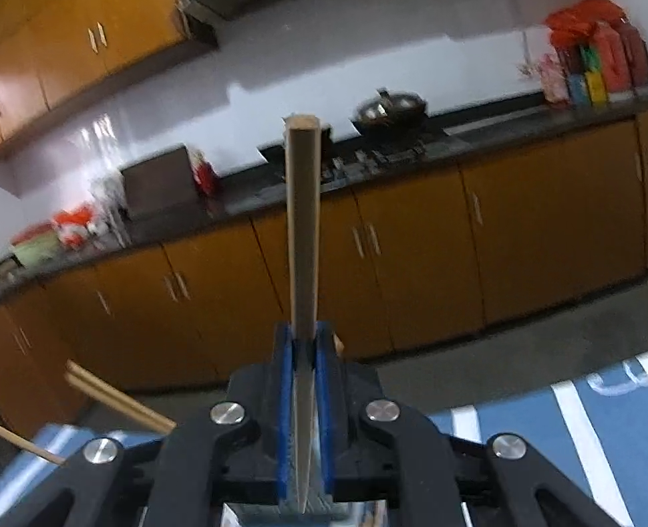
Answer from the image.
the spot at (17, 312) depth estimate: 1.5 m
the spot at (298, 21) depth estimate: 1.7 m
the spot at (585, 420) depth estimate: 0.4 m
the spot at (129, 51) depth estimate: 1.4 m
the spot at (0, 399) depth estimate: 1.3 m
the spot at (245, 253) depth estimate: 1.5 m
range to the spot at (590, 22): 1.3 m
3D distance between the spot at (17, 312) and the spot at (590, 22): 2.9 m
